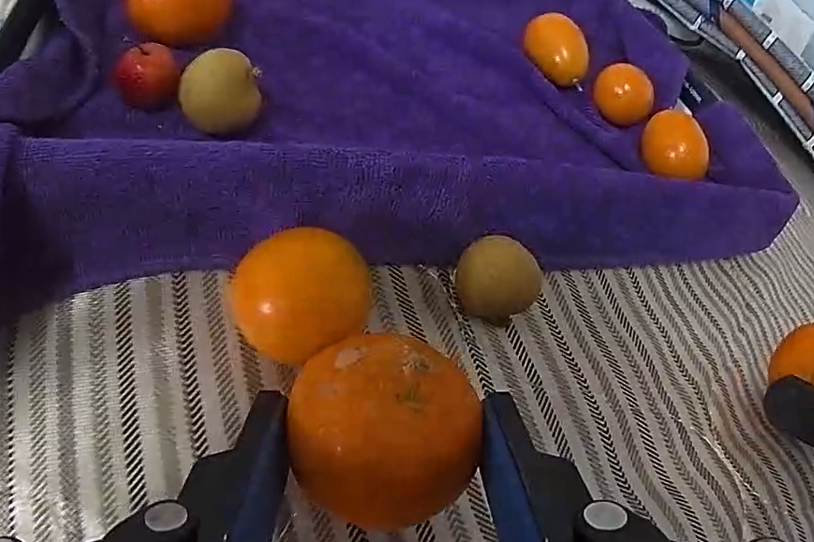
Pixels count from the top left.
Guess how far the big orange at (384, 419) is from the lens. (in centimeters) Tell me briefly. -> About 10.3 cm from the camera.
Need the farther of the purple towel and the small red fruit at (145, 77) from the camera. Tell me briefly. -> The purple towel is more distant.
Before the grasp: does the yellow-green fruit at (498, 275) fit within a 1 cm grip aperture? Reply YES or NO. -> NO
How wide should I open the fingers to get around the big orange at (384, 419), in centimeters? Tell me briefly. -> Roughly 3.8 cm.
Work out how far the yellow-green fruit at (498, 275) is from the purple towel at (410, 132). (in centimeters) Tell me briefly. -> 7.6 cm
